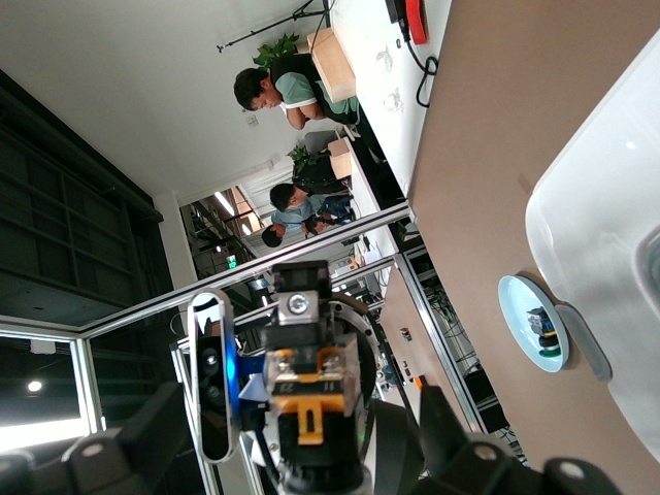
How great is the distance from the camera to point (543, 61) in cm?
47.0

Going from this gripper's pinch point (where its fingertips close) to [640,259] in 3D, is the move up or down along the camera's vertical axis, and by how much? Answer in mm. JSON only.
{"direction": "up", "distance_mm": 54}

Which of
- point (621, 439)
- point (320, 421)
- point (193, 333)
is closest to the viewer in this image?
point (320, 421)

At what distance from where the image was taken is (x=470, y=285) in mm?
1025

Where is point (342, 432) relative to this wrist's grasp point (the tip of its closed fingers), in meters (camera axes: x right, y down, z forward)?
(0.016, 0.032, 0.036)

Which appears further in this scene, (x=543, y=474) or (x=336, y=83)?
(x=336, y=83)

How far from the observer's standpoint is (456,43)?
2.141 feet

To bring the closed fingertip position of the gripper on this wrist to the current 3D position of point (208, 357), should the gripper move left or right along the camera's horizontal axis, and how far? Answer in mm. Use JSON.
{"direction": "left", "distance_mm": 72}

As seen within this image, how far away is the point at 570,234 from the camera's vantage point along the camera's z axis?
0.274m

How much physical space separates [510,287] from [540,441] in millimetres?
453

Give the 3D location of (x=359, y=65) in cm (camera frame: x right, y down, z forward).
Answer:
(8.6, -59.1, 127.9)

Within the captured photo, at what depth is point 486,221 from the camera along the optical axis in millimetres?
790

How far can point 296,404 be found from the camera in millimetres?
199

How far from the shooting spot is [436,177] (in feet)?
3.218

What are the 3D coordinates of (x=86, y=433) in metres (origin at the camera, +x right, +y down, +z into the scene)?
(-0.747, 0.559, 1.198)

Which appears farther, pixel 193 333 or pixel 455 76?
pixel 455 76

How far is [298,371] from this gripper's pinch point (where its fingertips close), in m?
0.041

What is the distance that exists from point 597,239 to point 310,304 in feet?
0.613

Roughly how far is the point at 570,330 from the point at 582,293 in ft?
0.163

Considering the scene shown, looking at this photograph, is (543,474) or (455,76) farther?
(455,76)

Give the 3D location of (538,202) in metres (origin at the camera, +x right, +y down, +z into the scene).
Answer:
(0.155, -0.035, 0.299)

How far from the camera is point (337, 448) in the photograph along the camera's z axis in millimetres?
196

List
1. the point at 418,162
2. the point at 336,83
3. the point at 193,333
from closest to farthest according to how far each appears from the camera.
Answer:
the point at 193,333
the point at 418,162
the point at 336,83

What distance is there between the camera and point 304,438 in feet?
0.638

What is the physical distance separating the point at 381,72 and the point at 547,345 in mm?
808

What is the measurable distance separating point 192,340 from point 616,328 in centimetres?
28.7
